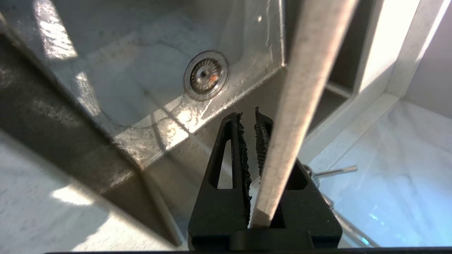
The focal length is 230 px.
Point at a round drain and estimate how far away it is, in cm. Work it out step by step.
Position in the image: (206, 71)
Opposite edges: (194, 98), (217, 52)
Size in pixels = √((217 − 194)² + (98 − 52)²) = 51 px
Real size ≈ 11.3 cm
Depth = focal length × real size ÷ size in pixels = 230 × 11.3 ÷ 51 = 51.0 cm
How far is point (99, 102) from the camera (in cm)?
39.0
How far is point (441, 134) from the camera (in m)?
0.537
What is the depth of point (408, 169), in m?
0.497
